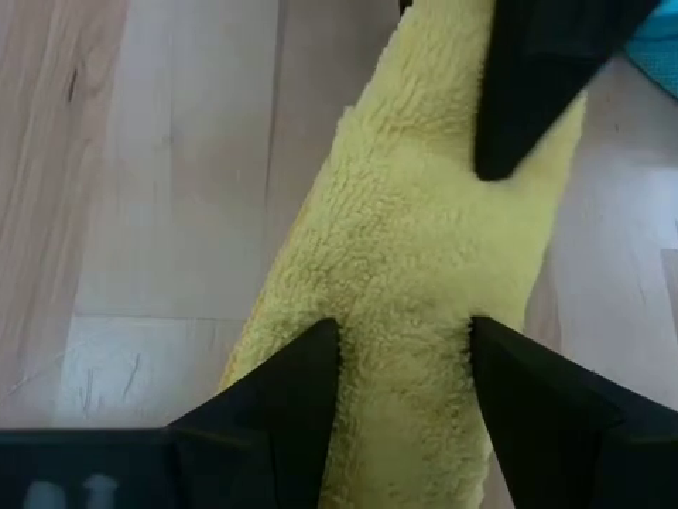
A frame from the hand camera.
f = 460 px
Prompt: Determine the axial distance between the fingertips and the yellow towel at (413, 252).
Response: 12 millimetres

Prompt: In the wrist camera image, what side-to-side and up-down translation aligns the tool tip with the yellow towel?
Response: right 3 millimetres / up 18 millimetres

